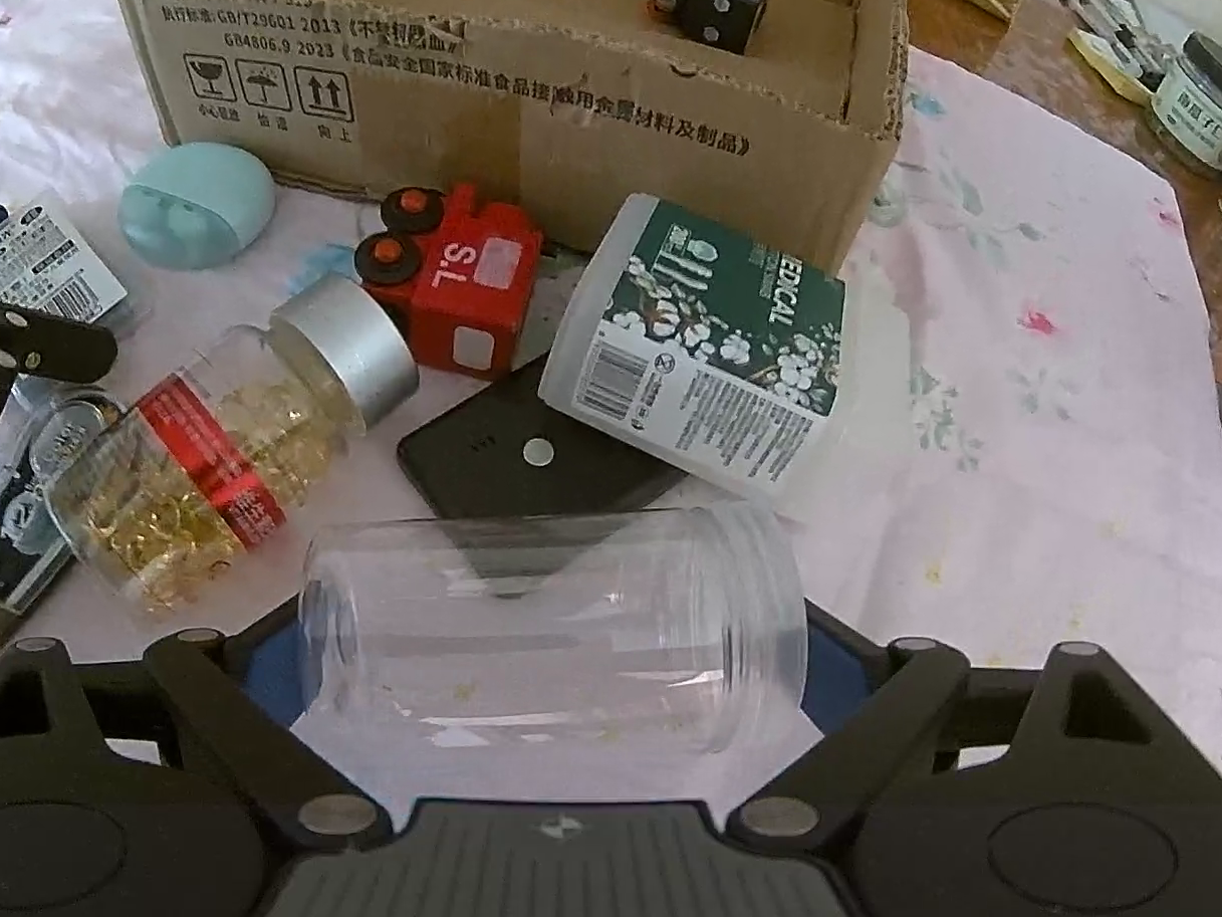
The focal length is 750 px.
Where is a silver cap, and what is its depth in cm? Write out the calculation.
Location: (331, 313)
Opposite edges: (299, 293), (406, 398)
Size in the image = √((406 - 299)² + (398 - 293)²) = 150 px
True size ≈ 3.7 cm
Distance = focal length · true size / size in the image = 750 · 3.7 / 150 = 18.5 cm
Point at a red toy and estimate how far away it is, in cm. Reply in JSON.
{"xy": [448, 268], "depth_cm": 19.6}
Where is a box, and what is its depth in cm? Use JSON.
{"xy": [359, 32], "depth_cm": 18.4}
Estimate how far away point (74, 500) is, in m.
0.138
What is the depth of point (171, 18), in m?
0.194
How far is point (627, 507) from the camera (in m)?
0.189
